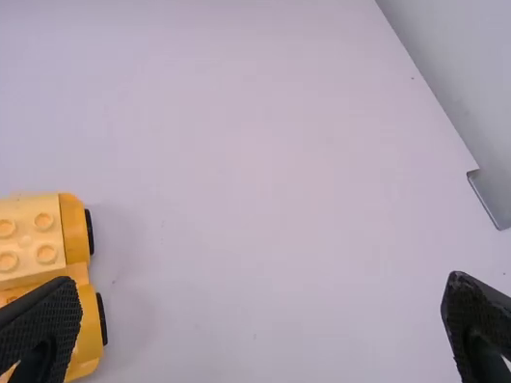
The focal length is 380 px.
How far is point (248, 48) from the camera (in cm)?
35.9
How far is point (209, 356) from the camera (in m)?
0.218
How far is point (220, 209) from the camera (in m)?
0.266
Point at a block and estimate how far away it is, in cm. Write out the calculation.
Position in the image: (23, 234)
Endpoints: (18, 197), (27, 285)
Size in the image = √((27 − 18)² + (285 − 197)²) = 88 px
Physical size ≈ 4.4 cm
Depth = focal length × physical size ÷ size in the image = 380 × 4.4 ÷ 88 = 19.0 cm
